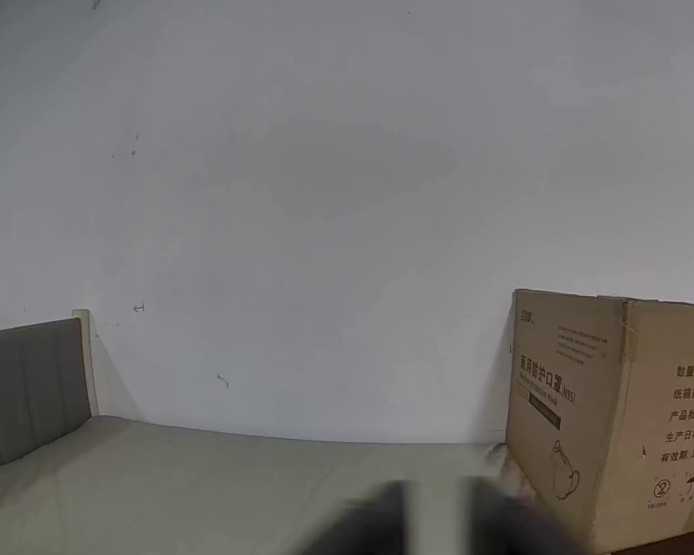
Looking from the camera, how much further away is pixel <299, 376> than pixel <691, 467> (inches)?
About 28.5 inches.
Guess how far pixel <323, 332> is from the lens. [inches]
About 45.3 inches.
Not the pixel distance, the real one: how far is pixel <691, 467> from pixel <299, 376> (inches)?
About 42.0 inches.
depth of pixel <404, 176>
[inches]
About 44.6 inches.
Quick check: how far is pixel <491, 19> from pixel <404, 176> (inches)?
About 27.7 inches.
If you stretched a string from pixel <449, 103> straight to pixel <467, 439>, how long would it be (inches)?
About 43.1 inches.
